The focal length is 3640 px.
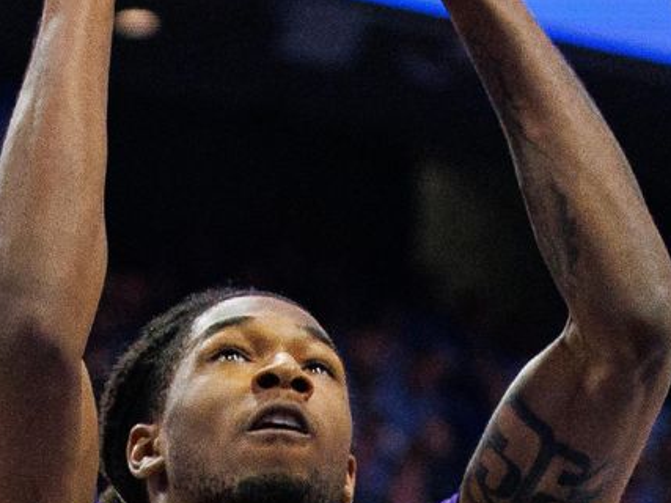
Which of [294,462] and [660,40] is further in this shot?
[660,40]

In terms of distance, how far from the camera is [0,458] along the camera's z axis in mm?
3608

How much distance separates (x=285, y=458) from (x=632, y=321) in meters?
0.54

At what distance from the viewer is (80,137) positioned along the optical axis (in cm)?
370

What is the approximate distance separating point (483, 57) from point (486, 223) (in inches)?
721

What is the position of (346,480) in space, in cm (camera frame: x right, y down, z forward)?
(1, 29, 458)

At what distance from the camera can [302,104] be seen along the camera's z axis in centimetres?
1913

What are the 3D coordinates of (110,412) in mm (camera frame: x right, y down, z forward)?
(-328, 235, 5309)

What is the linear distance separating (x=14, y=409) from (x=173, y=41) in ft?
45.7

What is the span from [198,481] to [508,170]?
17.2 m

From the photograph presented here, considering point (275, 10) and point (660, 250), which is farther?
point (275, 10)

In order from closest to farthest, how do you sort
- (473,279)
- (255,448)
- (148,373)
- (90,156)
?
1. (90,156)
2. (255,448)
3. (148,373)
4. (473,279)

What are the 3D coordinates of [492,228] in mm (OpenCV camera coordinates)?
(972, -141, 22522)

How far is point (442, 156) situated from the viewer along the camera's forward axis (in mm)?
21474

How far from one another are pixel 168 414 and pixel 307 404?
1.04ft

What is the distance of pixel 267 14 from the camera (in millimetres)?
16213

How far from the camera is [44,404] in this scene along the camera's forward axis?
358 centimetres

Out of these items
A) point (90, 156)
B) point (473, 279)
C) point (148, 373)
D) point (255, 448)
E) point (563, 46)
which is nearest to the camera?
point (90, 156)

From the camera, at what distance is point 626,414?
4102 mm

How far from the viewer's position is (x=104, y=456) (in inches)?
205

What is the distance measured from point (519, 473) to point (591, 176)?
40 cm

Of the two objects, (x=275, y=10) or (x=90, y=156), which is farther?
(x=275, y=10)

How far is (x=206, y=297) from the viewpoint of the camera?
17.5ft
